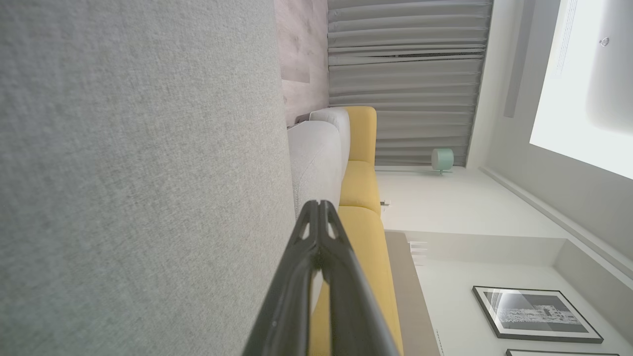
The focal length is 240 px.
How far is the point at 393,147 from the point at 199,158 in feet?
12.207

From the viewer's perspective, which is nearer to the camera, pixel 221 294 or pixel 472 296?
pixel 221 294

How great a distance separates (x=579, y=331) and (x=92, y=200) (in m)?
2.304

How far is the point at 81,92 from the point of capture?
9.7cm

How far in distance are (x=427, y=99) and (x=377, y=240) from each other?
8.916ft

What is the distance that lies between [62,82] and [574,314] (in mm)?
2432

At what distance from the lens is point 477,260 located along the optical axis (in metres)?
1.992

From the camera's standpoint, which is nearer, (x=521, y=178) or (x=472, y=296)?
(x=472, y=296)

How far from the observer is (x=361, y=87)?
11.143ft

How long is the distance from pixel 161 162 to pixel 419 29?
378.9 cm

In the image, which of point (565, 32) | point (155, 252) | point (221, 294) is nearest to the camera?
point (155, 252)

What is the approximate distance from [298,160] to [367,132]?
2.170 metres

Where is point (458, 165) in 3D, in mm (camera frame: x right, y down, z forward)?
(2122, -344, 3579)

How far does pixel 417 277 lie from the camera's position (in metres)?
1.504

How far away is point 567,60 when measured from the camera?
218.6 centimetres

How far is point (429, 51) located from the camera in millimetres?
3090

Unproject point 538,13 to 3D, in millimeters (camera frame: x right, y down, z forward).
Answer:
(2386, -1889, 2423)

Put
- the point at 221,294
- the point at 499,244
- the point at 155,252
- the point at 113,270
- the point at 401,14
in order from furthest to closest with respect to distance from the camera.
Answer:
the point at 401,14
the point at 499,244
the point at 221,294
the point at 155,252
the point at 113,270

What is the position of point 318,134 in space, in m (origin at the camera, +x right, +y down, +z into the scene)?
(0.008, -0.252, 1.134)

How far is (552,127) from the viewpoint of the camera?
7.763 feet

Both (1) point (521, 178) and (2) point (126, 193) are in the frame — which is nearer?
(2) point (126, 193)

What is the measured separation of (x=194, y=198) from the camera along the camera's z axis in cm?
16.5

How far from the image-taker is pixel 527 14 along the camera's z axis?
2.588 m
